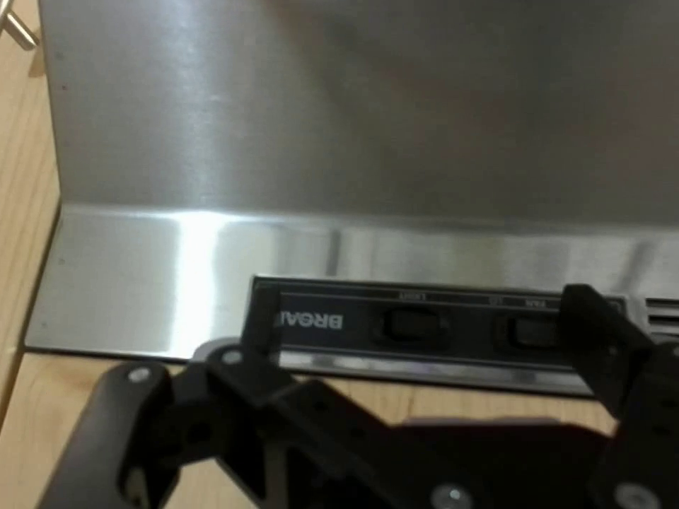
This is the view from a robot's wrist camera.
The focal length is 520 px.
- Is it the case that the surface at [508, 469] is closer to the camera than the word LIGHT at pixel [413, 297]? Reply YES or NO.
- YES
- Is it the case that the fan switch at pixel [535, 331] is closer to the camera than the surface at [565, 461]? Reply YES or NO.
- NO
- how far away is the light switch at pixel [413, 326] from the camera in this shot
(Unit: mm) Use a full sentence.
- Seen from the camera, the light switch at pixel [413, 326] lies at a depth of 202 millimetres.
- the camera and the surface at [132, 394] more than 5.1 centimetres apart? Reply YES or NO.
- YES
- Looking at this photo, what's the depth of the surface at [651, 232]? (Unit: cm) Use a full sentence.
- Along the camera's viewing axis, the surface at [651, 232] is 21 centimetres out.
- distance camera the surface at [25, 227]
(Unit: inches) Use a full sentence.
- Relative to the camera, the surface at [25, 227] sits at a depth of 9 inches.
